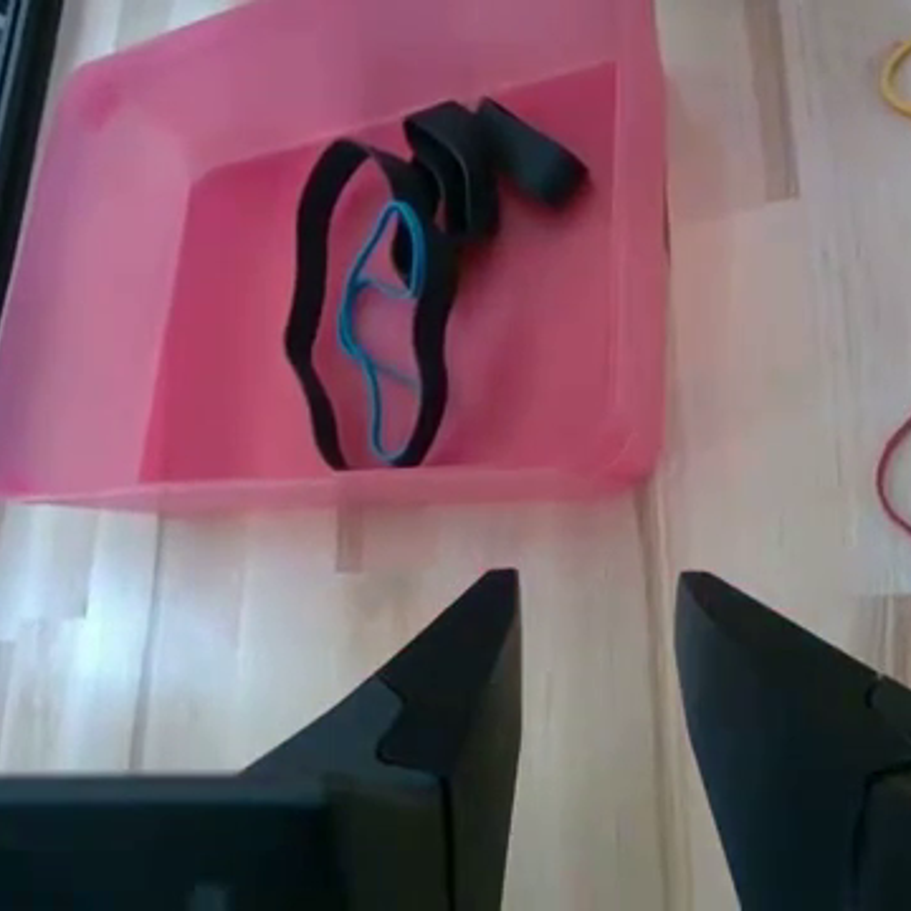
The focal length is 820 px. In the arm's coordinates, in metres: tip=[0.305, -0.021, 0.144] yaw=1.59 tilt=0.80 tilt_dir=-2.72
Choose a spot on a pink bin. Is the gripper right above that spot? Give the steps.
Pink bin: at (89, 330)
Spot straight below the gripper: (754, 698)
Gap right in the image ≈ -0.252 m
Gap up in the image ≈ 0.155 m
Image right, in the arm's axes = (cos(yaw), sin(yaw)) = (cos(1.59), sin(1.59)) = (-0.019, 1.000)
Image up, in the arm's axes = (-sin(yaw), cos(yaw)) = (-1.000, -0.019)
Move = gap right × image right + gap up × image up = -0.252 × (-0.019, 1.000) + 0.155 × (-1.000, -0.019) = (-0.150, -0.255) m
Target = tip + move = (0.305, -0.021) + (-0.150, -0.255) = (0.155, -0.276) m
Length of the move = √((-0.150)² + (-0.255)²) = 0.296 m
Lined up (within 0.02 m)? 0.296 ≥ 0.02, so no
